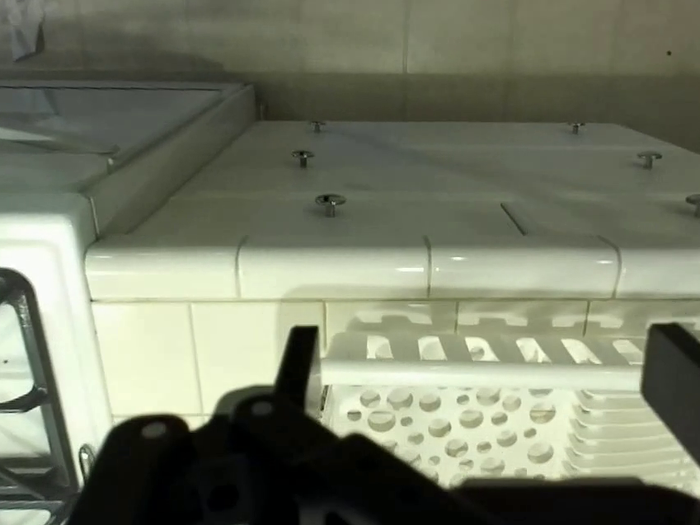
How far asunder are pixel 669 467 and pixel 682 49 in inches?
40.48

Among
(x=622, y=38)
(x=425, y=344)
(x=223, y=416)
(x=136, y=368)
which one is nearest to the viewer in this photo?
(x=223, y=416)

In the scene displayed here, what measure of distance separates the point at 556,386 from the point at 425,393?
0.483 ft

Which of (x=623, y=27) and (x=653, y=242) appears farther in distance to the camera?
(x=623, y=27)

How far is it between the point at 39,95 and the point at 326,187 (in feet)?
1.891

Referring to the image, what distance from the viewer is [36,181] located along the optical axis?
51.5cm

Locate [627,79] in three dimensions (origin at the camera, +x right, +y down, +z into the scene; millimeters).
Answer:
(592, -390, 1274)

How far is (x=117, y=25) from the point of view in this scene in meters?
1.273

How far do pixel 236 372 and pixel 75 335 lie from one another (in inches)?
5.33

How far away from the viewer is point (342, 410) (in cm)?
52.9

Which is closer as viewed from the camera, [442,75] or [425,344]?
[425,344]

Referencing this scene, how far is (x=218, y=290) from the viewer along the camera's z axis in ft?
1.619

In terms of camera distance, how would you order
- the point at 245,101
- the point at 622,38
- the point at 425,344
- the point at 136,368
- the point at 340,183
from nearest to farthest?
1. the point at 425,344
2. the point at 136,368
3. the point at 340,183
4. the point at 245,101
5. the point at 622,38

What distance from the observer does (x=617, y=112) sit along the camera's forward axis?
1.300 m

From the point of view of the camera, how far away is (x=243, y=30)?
4.161 feet

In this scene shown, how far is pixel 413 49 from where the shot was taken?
1.269 meters

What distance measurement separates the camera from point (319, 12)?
1249 mm

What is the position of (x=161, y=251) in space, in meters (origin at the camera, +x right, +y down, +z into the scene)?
(-0.151, -0.008, 0.491)

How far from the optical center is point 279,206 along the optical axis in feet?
2.032

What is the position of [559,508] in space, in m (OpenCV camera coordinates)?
(0.031, 0.037, 0.088)

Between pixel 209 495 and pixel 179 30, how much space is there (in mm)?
1313

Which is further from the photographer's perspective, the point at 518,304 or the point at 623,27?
the point at 623,27

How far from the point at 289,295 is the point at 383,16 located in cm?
92.9
